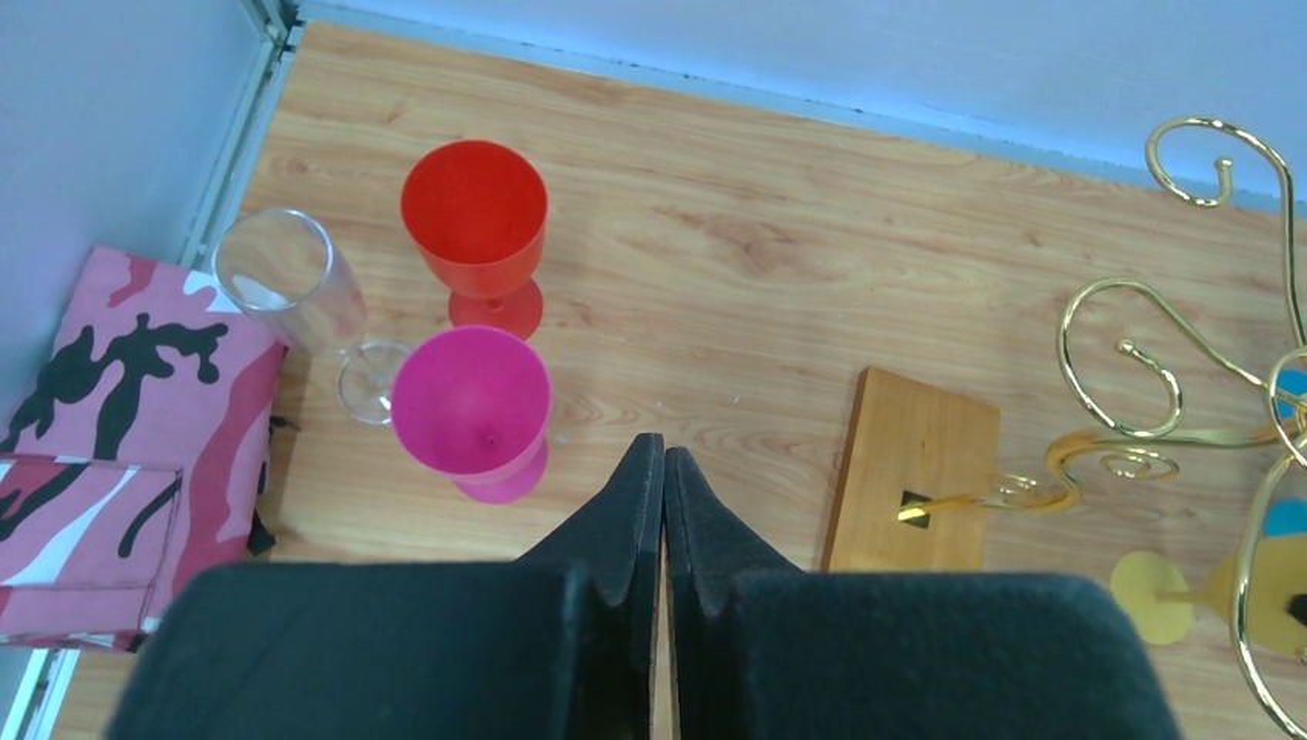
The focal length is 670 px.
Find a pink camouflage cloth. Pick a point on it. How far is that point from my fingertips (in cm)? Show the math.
Where the fingertips would meet: at (662, 460), depth ≈ 14.9 cm
Pink camouflage cloth: at (133, 446), depth ≈ 41.1 cm
Ahead = object depth - fingertip depth = 41.1 - 14.9 = 26.2 cm
Right of the fingertips ≈ -33.2 cm
Down from the fingertips ≈ 2.5 cm
Straight-line distance = √(ahead² + right² + down²) = √(26.2² + (-33.2)² + 2.5²) = 42.4 cm
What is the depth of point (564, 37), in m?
0.624
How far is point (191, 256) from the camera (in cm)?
53.9
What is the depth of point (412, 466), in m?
0.494
